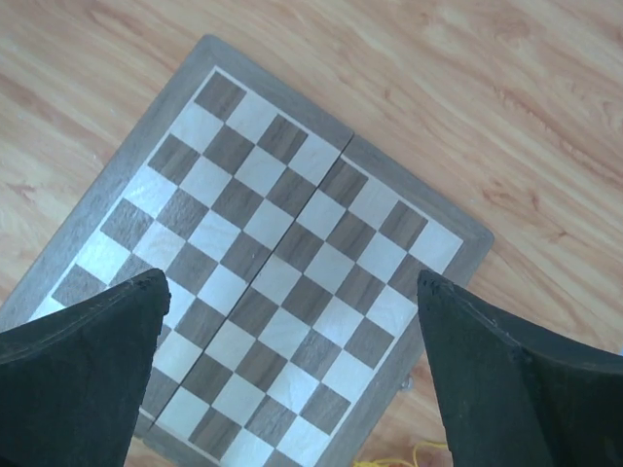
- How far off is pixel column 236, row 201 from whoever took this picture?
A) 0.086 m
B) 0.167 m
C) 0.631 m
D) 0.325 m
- D
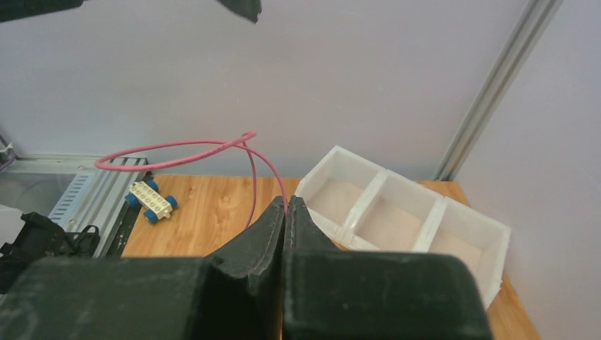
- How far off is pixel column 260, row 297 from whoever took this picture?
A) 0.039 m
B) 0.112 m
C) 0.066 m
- C
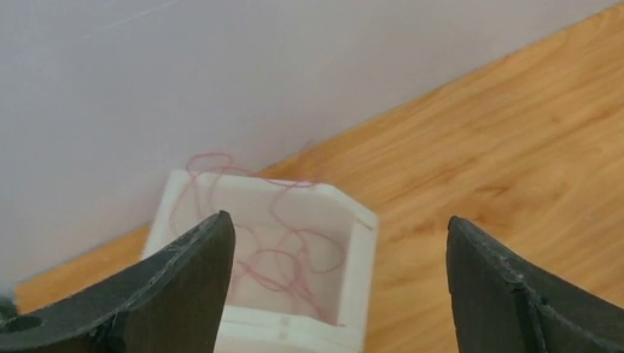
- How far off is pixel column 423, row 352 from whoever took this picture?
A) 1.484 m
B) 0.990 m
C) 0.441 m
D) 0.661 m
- C
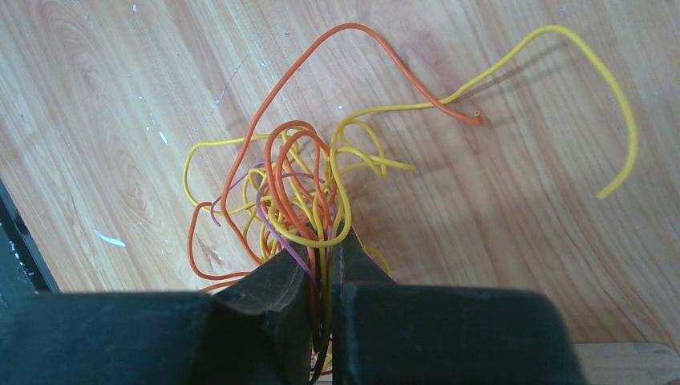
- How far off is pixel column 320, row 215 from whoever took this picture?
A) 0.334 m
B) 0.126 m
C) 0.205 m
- B
